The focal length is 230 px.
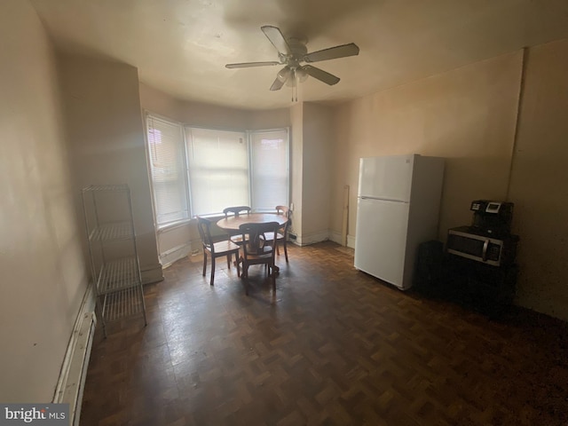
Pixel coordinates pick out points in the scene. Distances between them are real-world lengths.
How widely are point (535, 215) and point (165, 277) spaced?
422cm

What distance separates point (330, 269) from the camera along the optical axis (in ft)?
10.7

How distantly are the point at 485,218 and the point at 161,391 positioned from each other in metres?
3.21

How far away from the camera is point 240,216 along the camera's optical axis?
3.61m

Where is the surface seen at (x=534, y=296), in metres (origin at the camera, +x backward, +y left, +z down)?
(-2.27, -2.53, 0.85)

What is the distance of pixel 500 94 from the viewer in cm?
231

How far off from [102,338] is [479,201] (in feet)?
12.4

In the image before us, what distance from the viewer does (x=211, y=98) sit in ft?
11.8

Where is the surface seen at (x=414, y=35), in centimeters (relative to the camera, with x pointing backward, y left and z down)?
(-193, -112, -152)

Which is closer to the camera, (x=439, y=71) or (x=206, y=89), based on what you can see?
(x=439, y=71)

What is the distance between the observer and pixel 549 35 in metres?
1.92

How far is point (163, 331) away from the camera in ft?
6.64

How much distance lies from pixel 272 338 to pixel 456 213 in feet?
8.41

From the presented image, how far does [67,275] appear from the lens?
1748 mm

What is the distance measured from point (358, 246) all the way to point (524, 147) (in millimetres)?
1932

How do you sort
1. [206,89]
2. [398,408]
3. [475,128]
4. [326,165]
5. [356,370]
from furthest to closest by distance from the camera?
[326,165] → [206,89] → [475,128] → [356,370] → [398,408]

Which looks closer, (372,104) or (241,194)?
(372,104)

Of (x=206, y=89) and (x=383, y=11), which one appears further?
(x=206, y=89)

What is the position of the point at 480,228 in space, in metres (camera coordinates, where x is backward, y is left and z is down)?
(-2.35, -2.05, 0.16)

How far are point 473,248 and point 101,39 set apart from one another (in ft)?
13.1

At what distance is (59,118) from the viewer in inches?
80.5

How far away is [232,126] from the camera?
421 centimetres

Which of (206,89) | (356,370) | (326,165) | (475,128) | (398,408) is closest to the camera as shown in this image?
(398,408)
